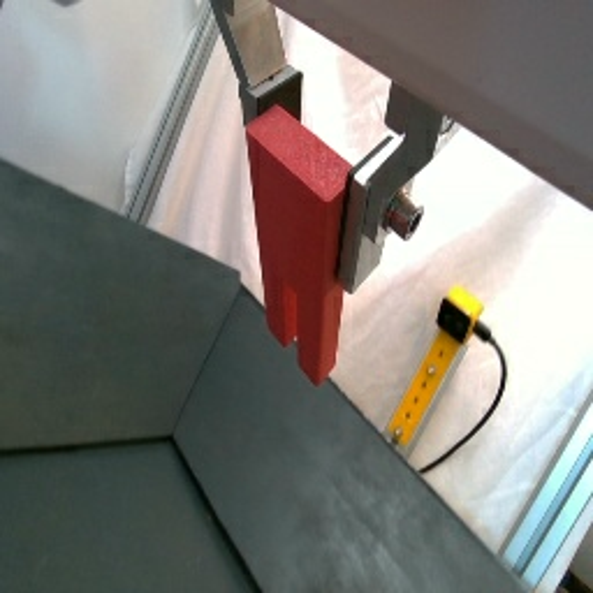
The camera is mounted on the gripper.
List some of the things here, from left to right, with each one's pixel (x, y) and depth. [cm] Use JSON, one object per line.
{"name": "aluminum profile rail", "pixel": [149, 181], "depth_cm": 92.3}
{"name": "yellow sensor bracket", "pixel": [459, 311], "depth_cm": 45.6}
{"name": "aluminum profile rail", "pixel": [559, 501], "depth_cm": 41.7}

